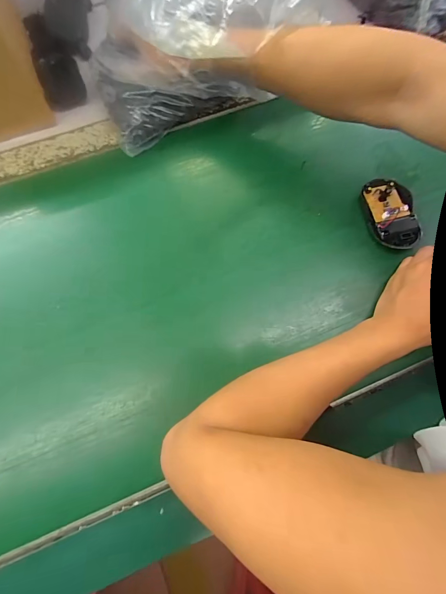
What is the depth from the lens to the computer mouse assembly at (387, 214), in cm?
37.4
